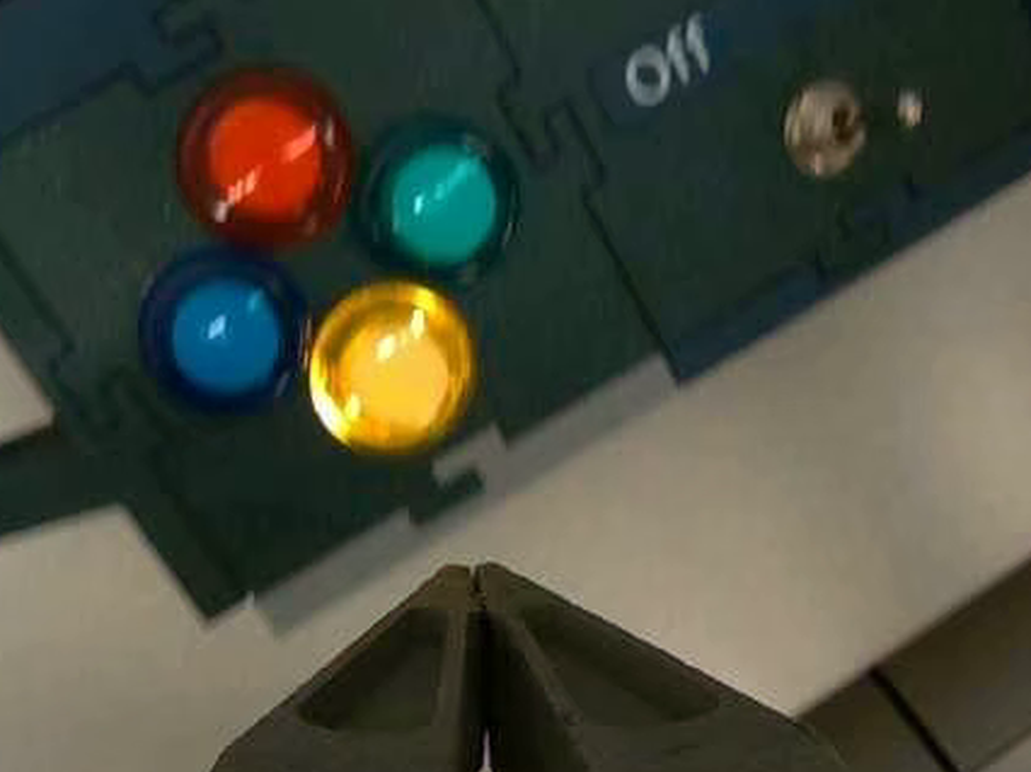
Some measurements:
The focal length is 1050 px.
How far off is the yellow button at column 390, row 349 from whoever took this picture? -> approximately 20.1 centimeters
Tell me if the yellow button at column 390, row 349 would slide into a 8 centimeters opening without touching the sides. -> yes
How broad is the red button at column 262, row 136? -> approximately 3.1 centimeters
